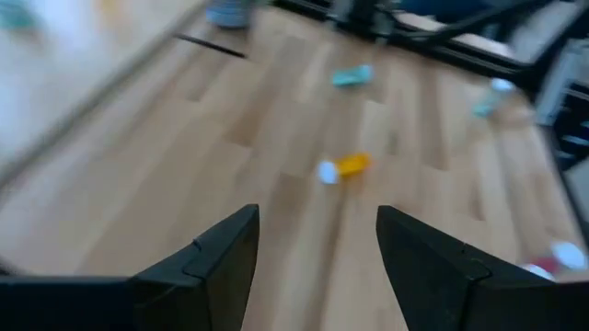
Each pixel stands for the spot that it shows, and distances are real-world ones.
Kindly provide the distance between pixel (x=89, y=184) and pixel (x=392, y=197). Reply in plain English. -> Estimated: 340 millimeters.
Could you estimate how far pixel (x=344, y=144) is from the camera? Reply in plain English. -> The camera is 411 millimeters from pixel (x=344, y=144).
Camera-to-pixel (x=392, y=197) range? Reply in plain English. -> Around 373 millimeters.
